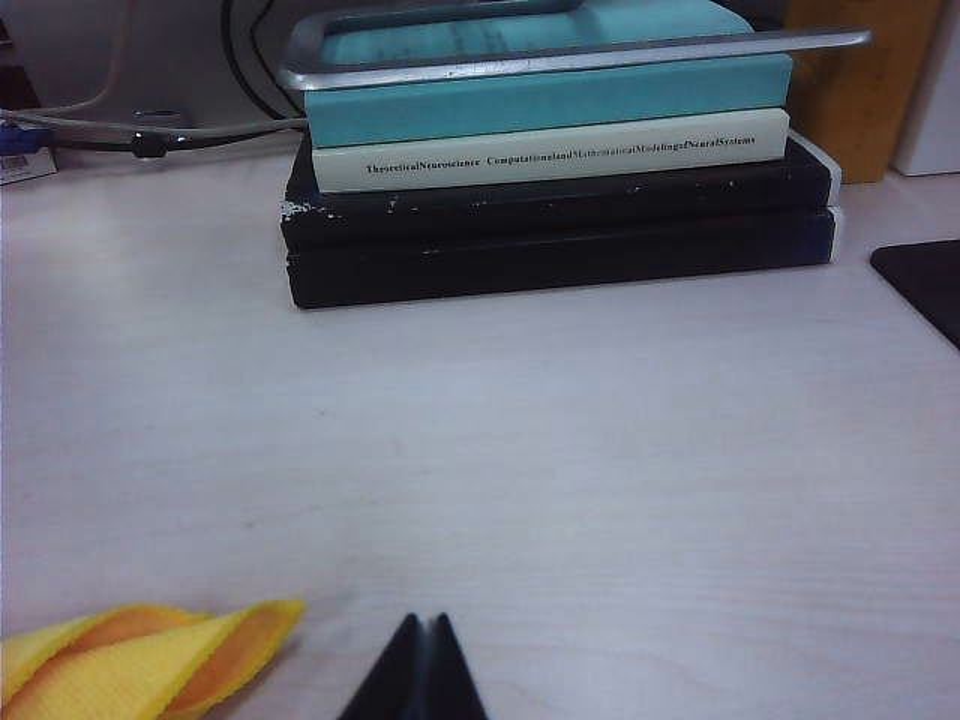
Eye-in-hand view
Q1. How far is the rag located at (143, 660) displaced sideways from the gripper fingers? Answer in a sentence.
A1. My estimate is 89 millimetres to the left.

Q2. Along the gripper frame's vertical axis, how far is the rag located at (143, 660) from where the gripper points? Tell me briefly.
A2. 91 millimetres down relative to the gripper axis.

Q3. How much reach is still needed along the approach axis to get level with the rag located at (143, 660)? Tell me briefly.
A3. 55 millimetres along the approach axis.

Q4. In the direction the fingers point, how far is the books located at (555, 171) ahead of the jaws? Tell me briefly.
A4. Close to 300 millimetres.

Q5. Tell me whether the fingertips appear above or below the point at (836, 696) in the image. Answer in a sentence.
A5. In the image, the fingertips are above the point at (836, 696).

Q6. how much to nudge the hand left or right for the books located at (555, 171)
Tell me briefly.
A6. Looks like 38 millimetres to the right.

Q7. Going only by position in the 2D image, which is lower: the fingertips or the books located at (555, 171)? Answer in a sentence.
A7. The fingertips are lower in the 2D image.

